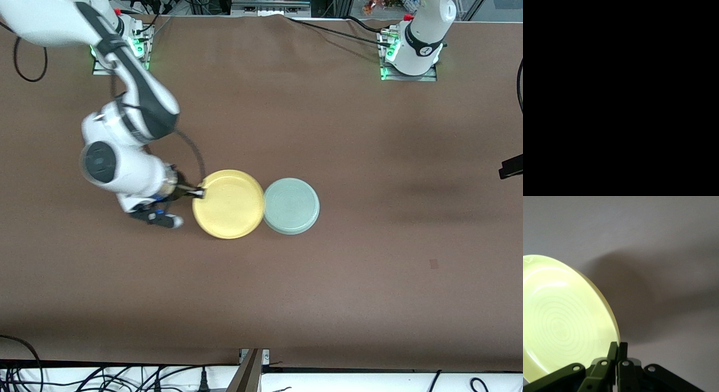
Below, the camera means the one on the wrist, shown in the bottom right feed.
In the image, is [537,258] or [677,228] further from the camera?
[677,228]

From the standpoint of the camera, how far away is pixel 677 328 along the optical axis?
0.288 m

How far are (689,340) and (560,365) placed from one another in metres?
0.223

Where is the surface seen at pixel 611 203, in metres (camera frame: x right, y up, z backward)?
(-0.016, 0.147, -0.257)

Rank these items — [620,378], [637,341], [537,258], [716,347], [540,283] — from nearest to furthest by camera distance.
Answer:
[620,378]
[537,258]
[540,283]
[716,347]
[637,341]

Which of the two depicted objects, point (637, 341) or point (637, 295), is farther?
point (637, 341)

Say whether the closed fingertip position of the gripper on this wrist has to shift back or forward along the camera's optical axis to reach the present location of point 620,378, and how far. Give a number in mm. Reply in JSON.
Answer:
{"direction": "back", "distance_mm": 69}

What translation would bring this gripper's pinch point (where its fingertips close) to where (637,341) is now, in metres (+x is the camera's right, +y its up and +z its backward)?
(0.034, -0.039, -0.162)

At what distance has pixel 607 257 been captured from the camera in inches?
11.36

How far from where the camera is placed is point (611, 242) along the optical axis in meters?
0.278

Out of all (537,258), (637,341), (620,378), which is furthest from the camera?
(637,341)

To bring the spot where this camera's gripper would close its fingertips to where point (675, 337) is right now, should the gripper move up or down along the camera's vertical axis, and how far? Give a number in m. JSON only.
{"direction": "down", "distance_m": 0.024}

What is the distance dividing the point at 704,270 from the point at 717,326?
4.06 inches

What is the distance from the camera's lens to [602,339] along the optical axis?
0.178m

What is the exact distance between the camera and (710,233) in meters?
0.229

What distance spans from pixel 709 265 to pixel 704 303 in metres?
0.064

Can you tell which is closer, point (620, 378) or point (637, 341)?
point (620, 378)

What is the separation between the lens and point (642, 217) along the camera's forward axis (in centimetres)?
25.0

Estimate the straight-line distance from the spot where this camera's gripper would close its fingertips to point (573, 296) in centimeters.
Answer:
8.0

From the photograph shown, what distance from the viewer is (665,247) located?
0.254 metres

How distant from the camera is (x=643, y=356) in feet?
1.100

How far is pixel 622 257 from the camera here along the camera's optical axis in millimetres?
281

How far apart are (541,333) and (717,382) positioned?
0.332m

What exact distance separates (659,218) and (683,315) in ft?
0.551

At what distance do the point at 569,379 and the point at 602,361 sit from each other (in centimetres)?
2.6

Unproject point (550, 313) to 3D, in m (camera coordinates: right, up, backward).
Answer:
(-0.086, -0.024, -0.198)

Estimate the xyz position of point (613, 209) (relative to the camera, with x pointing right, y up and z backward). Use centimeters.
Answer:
(-1.3, 13.9, -25.9)
